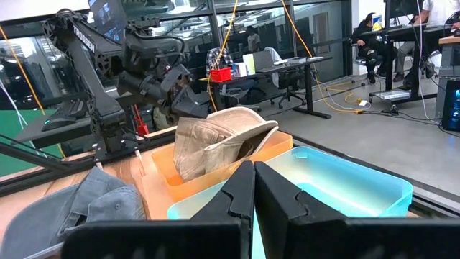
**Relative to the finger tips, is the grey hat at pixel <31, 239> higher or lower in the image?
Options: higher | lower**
lower

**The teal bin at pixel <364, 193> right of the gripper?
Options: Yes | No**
Yes

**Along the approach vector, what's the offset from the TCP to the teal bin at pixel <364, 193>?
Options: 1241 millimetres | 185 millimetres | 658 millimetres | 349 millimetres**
185 millimetres

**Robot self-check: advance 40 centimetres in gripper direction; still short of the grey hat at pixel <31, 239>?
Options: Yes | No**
No

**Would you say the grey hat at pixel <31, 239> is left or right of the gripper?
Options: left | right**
left

